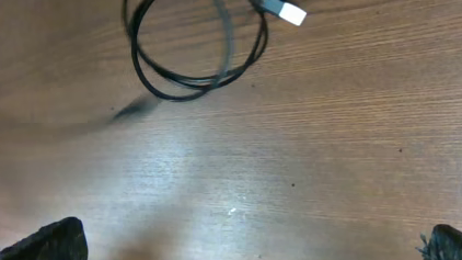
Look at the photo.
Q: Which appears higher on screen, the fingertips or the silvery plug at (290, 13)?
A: the silvery plug at (290, 13)
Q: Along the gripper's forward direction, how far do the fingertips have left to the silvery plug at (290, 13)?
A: approx. 20.5 centimetres
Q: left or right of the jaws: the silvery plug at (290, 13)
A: right
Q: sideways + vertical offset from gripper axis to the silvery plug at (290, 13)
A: right 2.2 centimetres, up 2.5 centimetres
